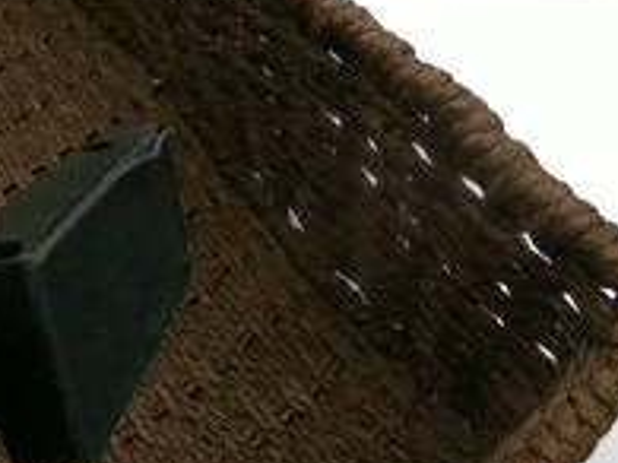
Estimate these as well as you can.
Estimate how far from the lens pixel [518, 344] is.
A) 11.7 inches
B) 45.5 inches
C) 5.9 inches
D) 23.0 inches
C)
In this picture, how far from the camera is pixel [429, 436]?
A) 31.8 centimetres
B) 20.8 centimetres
B)
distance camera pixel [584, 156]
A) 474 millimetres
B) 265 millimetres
B)
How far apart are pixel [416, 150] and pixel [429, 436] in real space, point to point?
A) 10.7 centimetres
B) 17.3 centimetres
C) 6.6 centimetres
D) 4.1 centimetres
A)
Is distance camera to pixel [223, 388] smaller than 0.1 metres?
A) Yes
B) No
B)
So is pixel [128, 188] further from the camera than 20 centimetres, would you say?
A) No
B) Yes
A)
